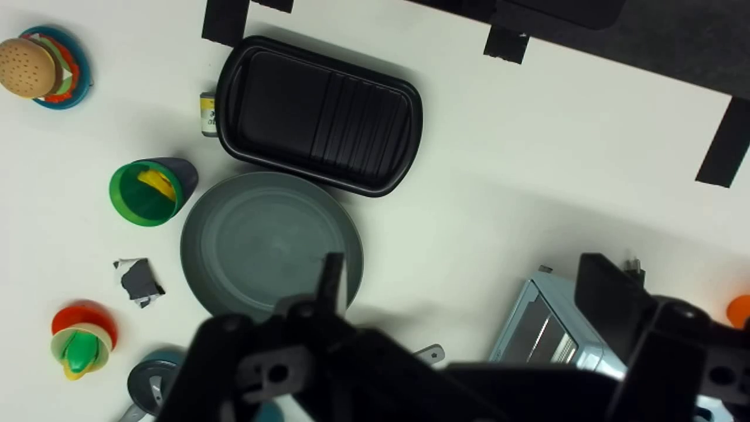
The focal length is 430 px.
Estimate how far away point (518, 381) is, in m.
0.09
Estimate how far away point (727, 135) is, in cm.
57.8
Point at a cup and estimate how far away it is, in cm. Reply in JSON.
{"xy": [136, 201], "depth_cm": 53.1}
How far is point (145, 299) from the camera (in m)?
0.65
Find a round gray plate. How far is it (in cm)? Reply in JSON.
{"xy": [275, 240], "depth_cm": 62.1}
